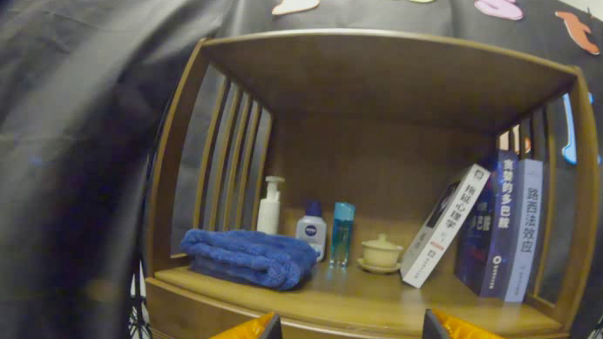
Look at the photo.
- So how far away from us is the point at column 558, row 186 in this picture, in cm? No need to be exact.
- 51 centimetres.
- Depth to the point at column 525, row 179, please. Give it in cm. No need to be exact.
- About 32 centimetres.
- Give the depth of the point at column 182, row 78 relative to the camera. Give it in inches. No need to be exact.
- 15 inches or so.
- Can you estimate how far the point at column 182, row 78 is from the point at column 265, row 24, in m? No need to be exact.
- My estimate is 0.67 metres.
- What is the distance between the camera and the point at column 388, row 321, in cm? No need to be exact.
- Looks like 26 centimetres.
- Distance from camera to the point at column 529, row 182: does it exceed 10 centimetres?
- Yes.
